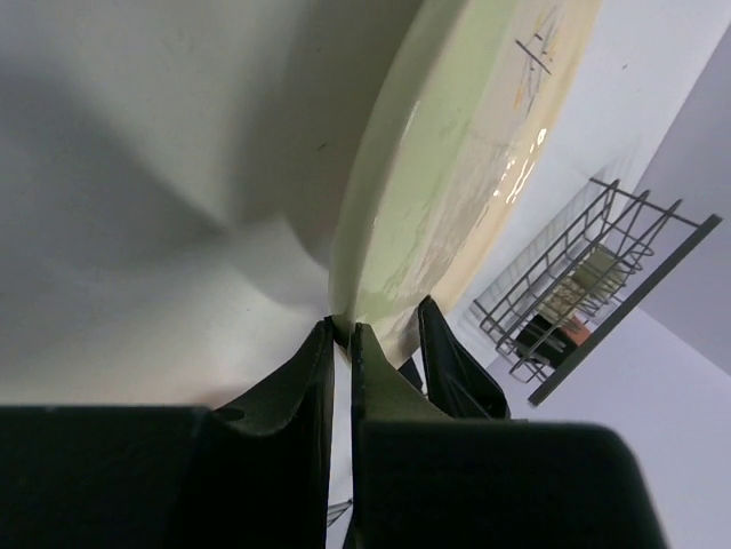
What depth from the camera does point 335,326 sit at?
143 mm

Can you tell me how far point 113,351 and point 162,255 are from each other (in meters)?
0.047

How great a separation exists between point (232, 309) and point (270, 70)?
10.7 centimetres

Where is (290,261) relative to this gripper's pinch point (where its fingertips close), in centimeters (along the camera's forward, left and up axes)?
(5.7, 2.8, 2.5)

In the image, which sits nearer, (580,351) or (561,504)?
(561,504)

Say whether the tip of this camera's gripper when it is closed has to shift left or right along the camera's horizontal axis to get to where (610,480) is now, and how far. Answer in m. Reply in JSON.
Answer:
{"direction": "right", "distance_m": 0.023}

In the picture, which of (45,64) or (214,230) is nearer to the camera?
(45,64)

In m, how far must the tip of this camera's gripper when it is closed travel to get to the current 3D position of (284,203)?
0.060

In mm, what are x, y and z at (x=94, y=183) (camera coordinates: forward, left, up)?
(121, 74, 26)

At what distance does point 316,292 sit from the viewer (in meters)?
0.242

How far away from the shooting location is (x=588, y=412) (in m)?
0.875

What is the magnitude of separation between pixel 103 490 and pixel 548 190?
420mm

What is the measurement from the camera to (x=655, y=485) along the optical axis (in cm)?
80.6

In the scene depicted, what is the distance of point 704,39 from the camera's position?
1.315ft

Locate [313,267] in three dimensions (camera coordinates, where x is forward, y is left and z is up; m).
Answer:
(0.223, 0.025, 0.005)

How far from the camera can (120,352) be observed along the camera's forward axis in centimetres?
17.2

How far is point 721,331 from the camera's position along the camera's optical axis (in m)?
0.765

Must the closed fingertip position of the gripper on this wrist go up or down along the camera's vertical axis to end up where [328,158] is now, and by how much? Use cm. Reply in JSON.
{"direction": "up", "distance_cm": 6.5}

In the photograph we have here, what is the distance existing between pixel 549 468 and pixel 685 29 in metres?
0.453

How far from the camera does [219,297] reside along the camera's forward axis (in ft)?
0.625

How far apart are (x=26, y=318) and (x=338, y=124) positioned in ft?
0.399

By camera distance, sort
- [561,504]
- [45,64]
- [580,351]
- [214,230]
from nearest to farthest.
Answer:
[561,504] < [45,64] < [214,230] < [580,351]

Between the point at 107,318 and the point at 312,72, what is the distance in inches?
4.34

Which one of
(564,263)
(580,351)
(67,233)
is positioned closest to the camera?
(67,233)

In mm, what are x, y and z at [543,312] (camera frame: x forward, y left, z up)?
(638, -257, -51)

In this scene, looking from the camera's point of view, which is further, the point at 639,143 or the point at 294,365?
the point at 639,143

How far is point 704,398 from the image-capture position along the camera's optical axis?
0.837 m
